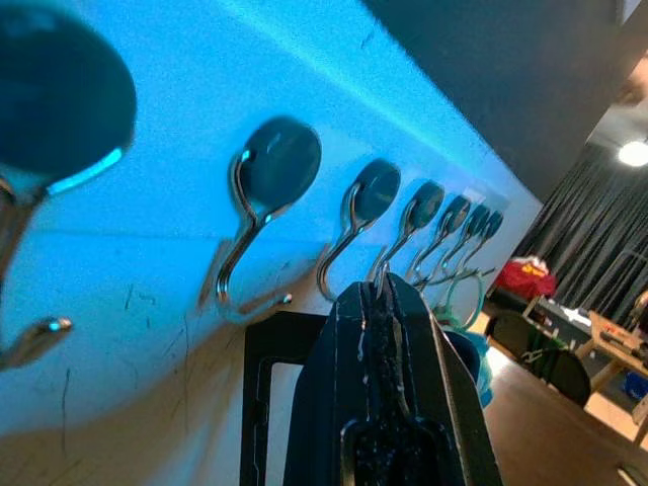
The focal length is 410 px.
range to the hooks seen at (266, 209) = 8.7 cm
the spot at pixel (86, 342) distance from viewpoint = 7.5 cm
farther of the spot at pixel (77, 444) and the spot at pixel (512, 158) = the spot at pixel (512, 158)
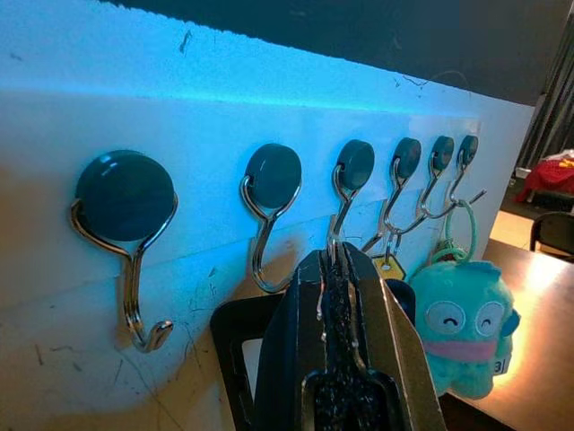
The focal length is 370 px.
range to the silver hooks seen at (265, 216) = 10.9 cm
the spot at pixel (321, 317) distance from viewpoint = 7.7 cm
farther of the spot at pixel (232, 75) and the spot at pixel (356, 171) = the spot at pixel (356, 171)
